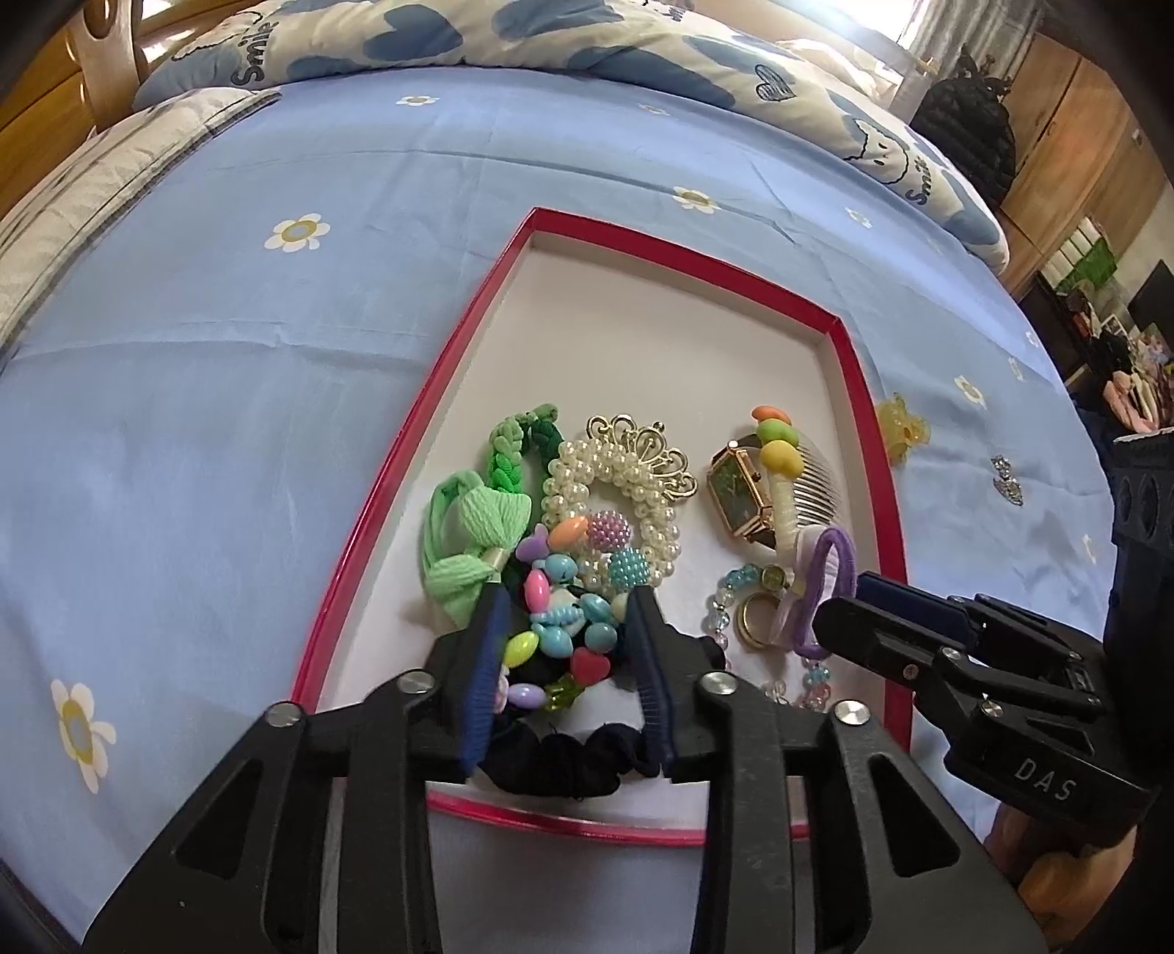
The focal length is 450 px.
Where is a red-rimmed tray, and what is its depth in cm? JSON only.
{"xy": [855, 412], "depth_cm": 22.2}
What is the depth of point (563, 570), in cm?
13.2
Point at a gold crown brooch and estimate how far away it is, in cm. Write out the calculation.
Pixel: (654, 448)
Endpoints: (609, 419), (697, 487)
Span in the image = sqrt((697 - 609)^2 + (487 - 419)^2) = 111 px
Physical span: about 4.8 cm
Distance = focal length * physical span / span in the image = 450 * 4.8 / 111 = 19.5 cm
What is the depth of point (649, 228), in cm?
29.2
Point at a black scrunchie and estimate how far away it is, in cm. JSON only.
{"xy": [566, 756], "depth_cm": 11.4}
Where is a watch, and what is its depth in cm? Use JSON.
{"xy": [738, 492], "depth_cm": 17.7}
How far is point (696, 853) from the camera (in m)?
0.114
